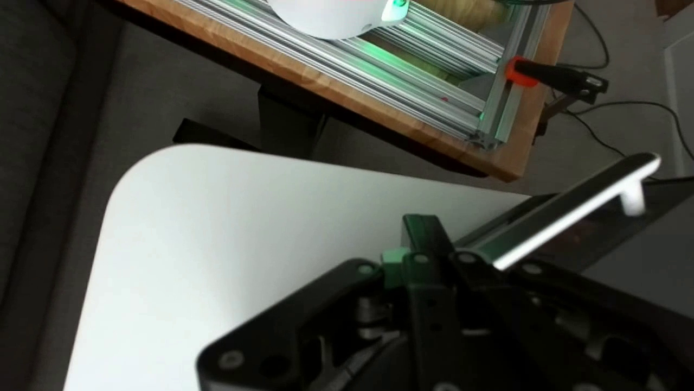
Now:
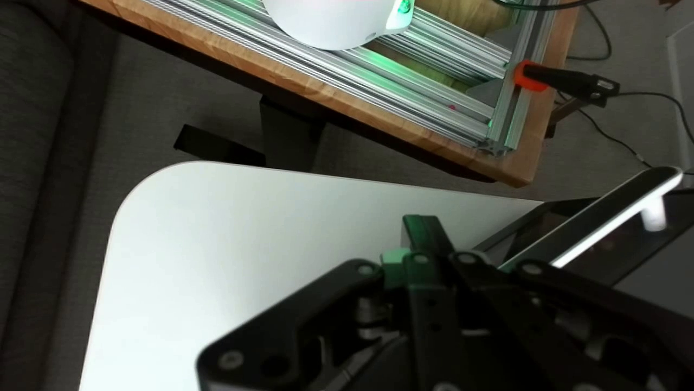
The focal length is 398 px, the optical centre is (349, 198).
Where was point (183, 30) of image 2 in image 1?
[184, 16]
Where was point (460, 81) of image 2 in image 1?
[453, 75]
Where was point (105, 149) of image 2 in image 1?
[104, 140]
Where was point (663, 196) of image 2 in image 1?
[643, 182]
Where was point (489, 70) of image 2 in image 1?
[481, 64]
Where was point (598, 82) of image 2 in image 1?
[587, 79]
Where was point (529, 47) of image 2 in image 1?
[521, 43]
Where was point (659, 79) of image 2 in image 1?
[656, 88]
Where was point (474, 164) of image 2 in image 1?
[466, 157]
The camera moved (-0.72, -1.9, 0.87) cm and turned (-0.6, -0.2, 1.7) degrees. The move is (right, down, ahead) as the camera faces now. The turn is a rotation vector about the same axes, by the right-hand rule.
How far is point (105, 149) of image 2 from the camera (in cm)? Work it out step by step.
In image 1: (104, 140)
Lens distortion: small
With the camera's turn undone = (104, 140) rotated by (0.6, 0.2, -1.7) degrees = (104, 143)
Parallax in y = 143 − 149 = -6 px, too small to triangulate
Depth by eye ≈ 130.2 cm
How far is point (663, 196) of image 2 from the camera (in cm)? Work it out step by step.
In image 1: (643, 182)
Lens distortion: small
With the camera's turn undone = (643, 182) rotated by (0.6, 0.2, -1.7) degrees = (645, 169)
Parallax in y = 169 − 196 = -27 px
Pixels from centre = 169 − 198 = -29 px
Depth = (focal length × move down − pixels from centre × move ahead) / parallax = (398 × (-1.9) − (-29) × 0.87) / (-27) = (-756.2 − (-25.23)) / (-27) = -730.97 / (-27) = 27.1 cm
